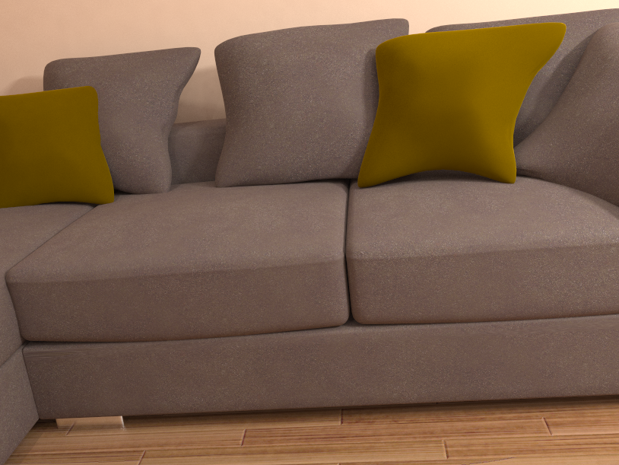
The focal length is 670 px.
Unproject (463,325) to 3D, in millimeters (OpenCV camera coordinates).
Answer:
(424, 256, 1880)

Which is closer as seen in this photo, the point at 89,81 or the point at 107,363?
the point at 107,363

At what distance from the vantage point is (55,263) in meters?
1.95

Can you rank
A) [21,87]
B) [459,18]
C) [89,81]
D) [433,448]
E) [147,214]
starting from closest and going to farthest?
[433,448]
[147,214]
[89,81]
[459,18]
[21,87]

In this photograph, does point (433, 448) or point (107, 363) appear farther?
point (107, 363)

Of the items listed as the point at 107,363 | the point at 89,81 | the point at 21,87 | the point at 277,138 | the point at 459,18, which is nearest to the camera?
the point at 107,363

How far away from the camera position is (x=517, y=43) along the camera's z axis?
7.13 ft

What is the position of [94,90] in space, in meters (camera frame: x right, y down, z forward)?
(-0.88, -0.58, 2.71)

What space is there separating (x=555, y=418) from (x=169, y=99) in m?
1.83

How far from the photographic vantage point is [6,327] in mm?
1919

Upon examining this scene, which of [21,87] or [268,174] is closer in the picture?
[268,174]

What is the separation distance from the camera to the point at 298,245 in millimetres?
1876

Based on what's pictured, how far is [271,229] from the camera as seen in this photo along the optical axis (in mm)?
1997

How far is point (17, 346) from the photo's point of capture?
78.3 inches

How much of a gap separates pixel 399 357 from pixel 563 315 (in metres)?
0.46

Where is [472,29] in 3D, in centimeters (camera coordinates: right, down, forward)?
(56, -70, 235)

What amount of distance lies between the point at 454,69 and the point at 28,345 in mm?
1590

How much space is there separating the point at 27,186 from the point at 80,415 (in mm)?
966

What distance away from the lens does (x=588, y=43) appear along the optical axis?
2.28 meters

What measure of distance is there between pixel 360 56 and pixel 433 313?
1.09 m

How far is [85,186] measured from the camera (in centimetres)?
257

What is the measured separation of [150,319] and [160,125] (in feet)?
3.39

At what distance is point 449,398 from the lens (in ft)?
6.41
